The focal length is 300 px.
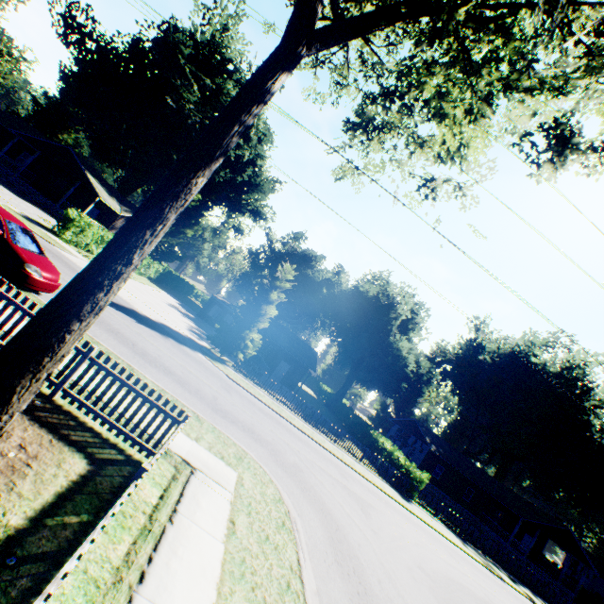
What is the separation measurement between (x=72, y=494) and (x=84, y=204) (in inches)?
1628

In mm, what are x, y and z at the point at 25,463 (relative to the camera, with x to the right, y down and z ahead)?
(-4174, 2439, 4551)

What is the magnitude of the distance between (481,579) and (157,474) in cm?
2041

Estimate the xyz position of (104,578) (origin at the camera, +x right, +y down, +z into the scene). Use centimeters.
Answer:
(-253, 355, 387)

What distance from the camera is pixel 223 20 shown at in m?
33.5

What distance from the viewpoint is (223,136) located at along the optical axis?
507cm

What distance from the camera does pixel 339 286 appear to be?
2002 inches

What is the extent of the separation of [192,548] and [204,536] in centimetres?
46

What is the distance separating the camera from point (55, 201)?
3569 centimetres

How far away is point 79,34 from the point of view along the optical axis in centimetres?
3145

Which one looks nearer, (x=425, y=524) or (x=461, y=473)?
(x=425, y=524)

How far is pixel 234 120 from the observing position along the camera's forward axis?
16.8 ft

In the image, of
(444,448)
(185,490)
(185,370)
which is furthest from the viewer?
(444,448)

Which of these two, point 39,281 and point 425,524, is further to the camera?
point 425,524

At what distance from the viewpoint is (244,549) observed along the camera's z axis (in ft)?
19.5

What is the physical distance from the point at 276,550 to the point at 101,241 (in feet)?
90.2

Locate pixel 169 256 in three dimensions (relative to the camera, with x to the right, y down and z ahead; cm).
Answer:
(-2066, -713, 4706)

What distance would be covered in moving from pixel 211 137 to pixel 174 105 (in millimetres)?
35816

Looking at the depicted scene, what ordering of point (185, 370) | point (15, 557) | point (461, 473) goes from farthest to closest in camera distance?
1. point (461, 473)
2. point (185, 370)
3. point (15, 557)

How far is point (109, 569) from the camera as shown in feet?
13.2

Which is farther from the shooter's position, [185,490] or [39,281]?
[39,281]

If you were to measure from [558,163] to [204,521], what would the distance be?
10.5 metres

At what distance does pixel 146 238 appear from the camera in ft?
15.5
